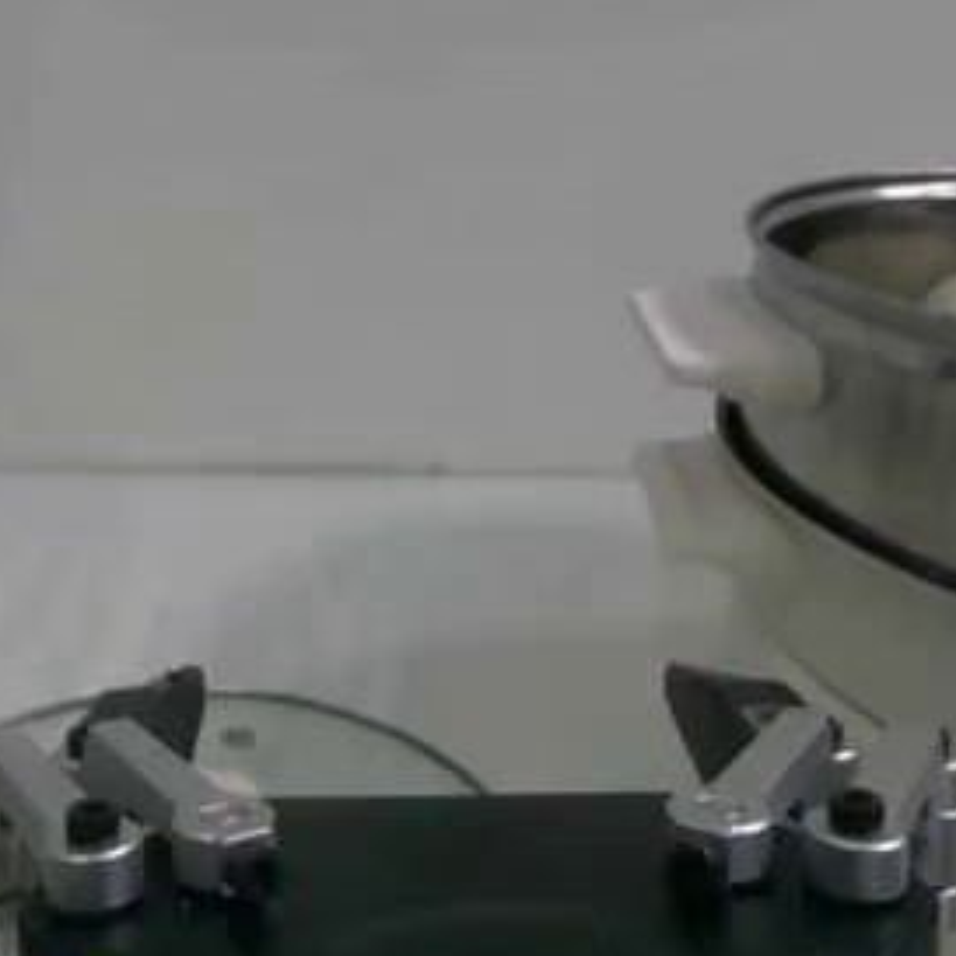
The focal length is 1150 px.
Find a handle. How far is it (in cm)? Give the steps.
Position in the image: (730, 351)
Opposite edges: (653, 343), (810, 343)
Apparent size = 810 − 653 = 157 px
Real size ≈ 4.7 cm
Distance = focal length × real size / apparent size = 1150 × 4.7 / 157 = 34.4 cm
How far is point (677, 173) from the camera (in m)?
0.657
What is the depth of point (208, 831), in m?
0.162
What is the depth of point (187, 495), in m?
0.695
